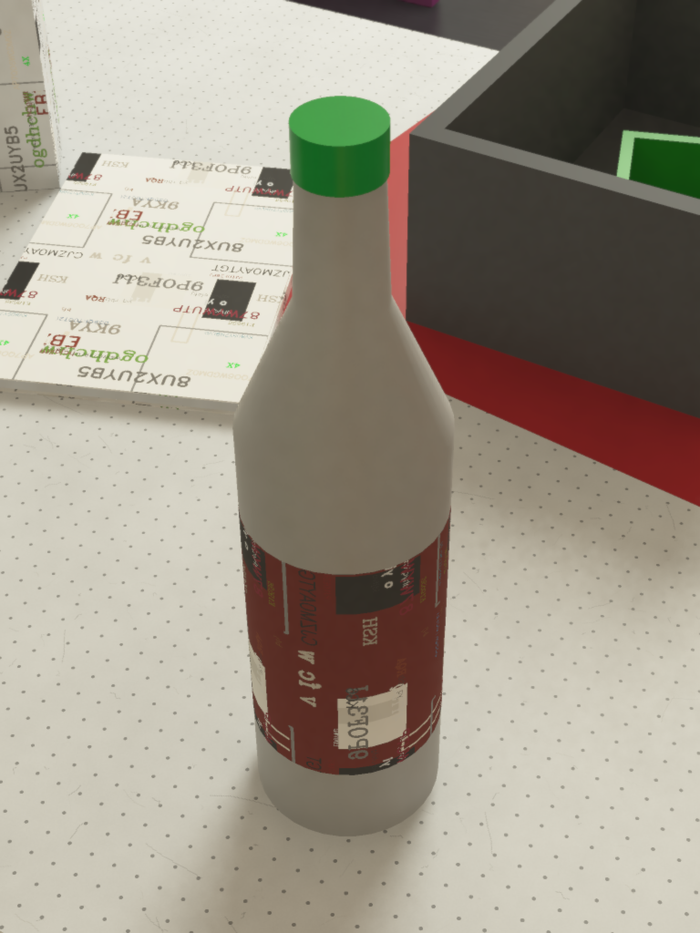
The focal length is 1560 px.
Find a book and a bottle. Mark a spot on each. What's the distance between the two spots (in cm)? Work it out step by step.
Book: at (150, 284), depth ~ 90.3 cm
Bottle: at (344, 504), depth ~ 50.7 cm
Gap across the image ~ 16.4 cm
Depth gap = 90.3 - 50.7 = 39.6 cm
Distance = sqrt(gap across the image**2 + depth gap**2) = sqrt(16.4**2 + 39.6**2) = 42.9 cm
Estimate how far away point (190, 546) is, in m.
0.75
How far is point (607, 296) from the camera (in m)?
0.81
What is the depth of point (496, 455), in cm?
80.2
